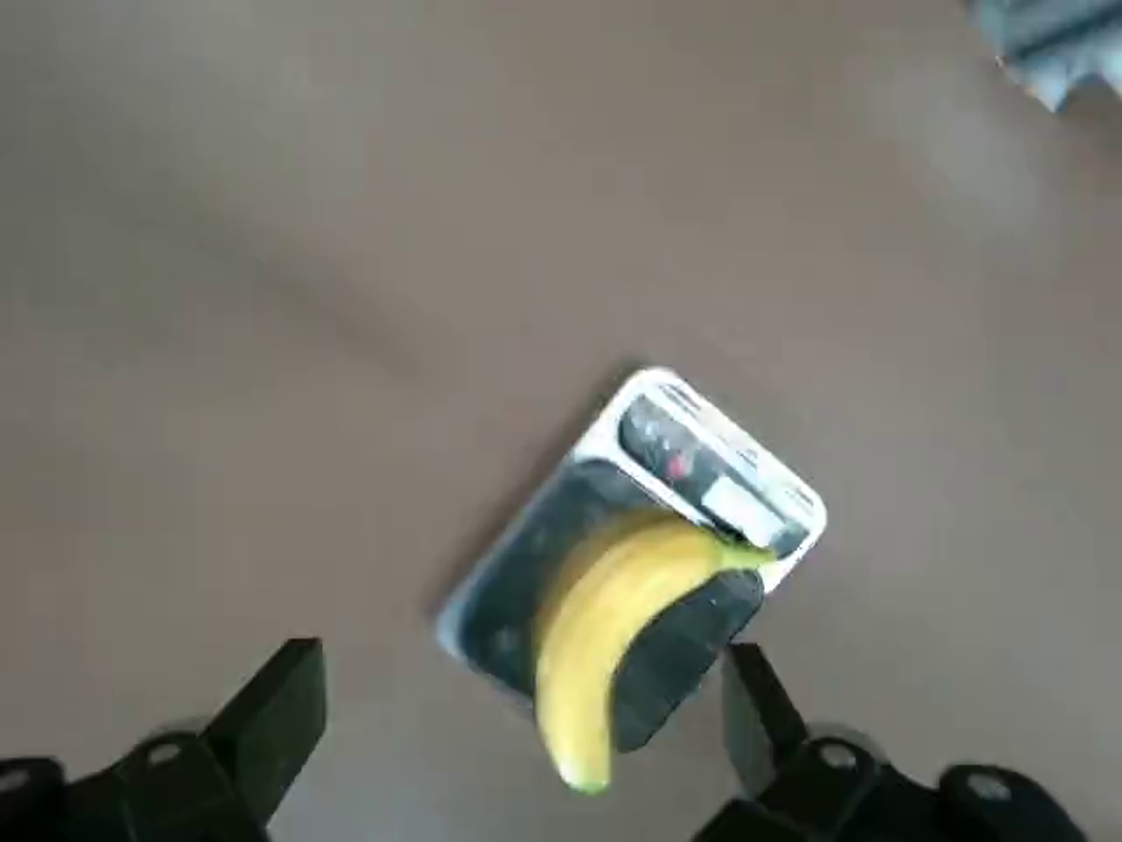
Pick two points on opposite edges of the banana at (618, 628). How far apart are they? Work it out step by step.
True size: about 13.7 cm
Opposite edges: (541, 734), (694, 525)
Size in pixels = sqrt((694 - 541)^2 + (734 - 525)^2) = 259 px
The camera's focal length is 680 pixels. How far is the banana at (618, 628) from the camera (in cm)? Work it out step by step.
Distance = focal length * true size / size in pixels = 680 * 13.7 / 259 = 36.0 cm
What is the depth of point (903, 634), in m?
0.437
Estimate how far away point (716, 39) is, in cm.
35.6
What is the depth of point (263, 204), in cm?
35.3
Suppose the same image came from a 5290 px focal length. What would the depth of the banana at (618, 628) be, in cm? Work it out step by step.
Distance = focal length * true size / size in pixels = 5290 * 13.7 / 259 = 279.8 cm
